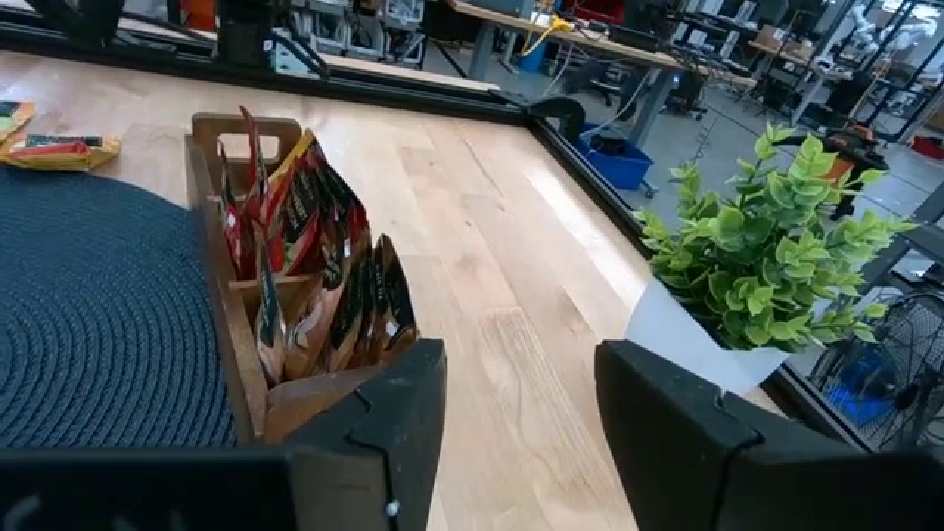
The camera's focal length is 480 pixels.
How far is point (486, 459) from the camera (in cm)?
23.7
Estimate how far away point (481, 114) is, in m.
0.64
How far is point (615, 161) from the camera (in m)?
2.67
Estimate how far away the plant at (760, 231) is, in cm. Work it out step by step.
Actual span ≈ 12.1 cm
Edge pixels: (686, 165), (872, 333)
Apparent span = √((872 - 686)² + (333 - 165)²) = 251 px
Depth = focal length × actual span / apparent span = 480 × 12.1 / 251 = 23.1 cm
